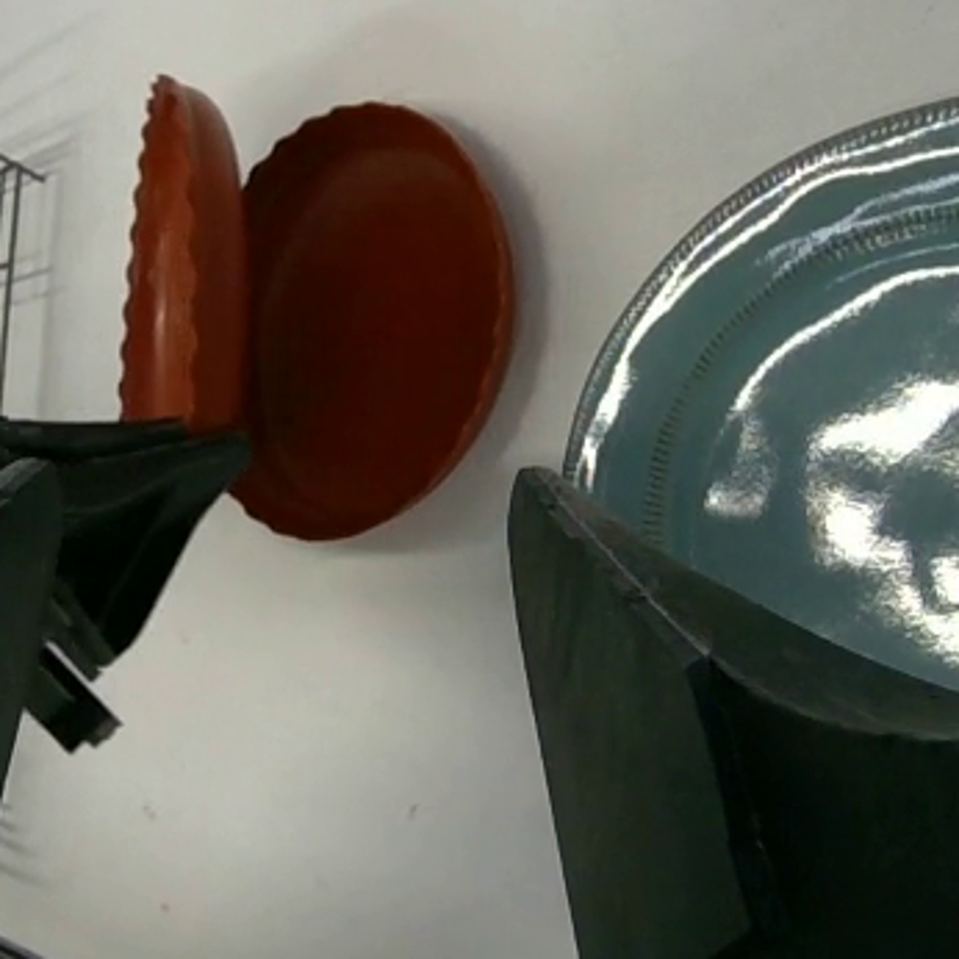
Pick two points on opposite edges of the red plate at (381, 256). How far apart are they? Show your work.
Physical size ≈ 16.2 cm
Opposite edges: (368, 527), (384, 106)
Size in pixels = √((384 - 368)² + (527 - 106)²) = 421 px
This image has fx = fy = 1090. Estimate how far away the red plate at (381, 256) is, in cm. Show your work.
Depth = focal length × physical size / size in pixels = 1090 × 16.2 / 421 = 41.9 cm
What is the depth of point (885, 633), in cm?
27.8
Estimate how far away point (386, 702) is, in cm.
40.2
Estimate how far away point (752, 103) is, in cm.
32.7
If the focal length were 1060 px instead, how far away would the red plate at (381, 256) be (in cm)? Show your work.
Depth = focal length × physical size / size in pixels = 1060 × 16.2 / 421 = 40.8 cm
